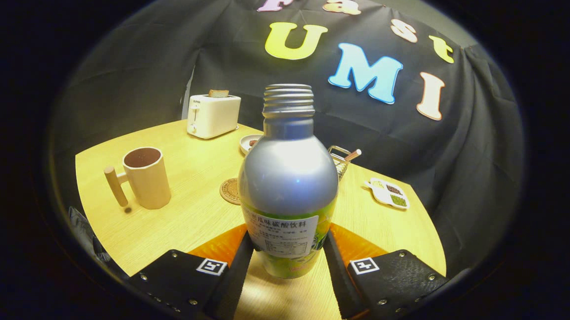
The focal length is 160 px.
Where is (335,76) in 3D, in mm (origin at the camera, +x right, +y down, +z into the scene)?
(226, -435, 618)

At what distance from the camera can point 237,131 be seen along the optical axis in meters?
0.691

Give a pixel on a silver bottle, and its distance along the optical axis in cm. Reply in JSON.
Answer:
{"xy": [288, 173], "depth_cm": 7.9}

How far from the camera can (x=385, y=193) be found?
1.365 ft

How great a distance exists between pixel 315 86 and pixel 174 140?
0.655 metres

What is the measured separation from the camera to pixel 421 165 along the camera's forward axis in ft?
1.924

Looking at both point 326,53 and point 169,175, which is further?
point 326,53

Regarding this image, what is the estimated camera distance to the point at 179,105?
91.7 cm

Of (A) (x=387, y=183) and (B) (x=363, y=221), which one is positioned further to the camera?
(A) (x=387, y=183)

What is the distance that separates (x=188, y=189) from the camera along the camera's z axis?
29.9cm

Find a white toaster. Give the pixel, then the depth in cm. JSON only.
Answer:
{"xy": [213, 115], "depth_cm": 54.4}

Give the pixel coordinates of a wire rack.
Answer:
[339,162]

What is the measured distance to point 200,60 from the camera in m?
0.825

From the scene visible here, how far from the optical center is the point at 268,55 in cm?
68.0

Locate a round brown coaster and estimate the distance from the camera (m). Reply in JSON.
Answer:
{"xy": [230, 191], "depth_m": 0.314}

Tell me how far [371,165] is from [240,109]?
0.768 m

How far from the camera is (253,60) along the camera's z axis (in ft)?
2.356

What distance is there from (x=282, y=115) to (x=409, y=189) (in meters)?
0.637

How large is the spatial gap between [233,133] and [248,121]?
0.221 meters

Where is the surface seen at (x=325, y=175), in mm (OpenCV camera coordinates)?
(21, 9, 85)

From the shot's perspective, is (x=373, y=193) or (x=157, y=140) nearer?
(x=373, y=193)

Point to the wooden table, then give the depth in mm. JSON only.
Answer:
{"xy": [185, 218], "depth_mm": 229}

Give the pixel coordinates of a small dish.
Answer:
(250, 143)
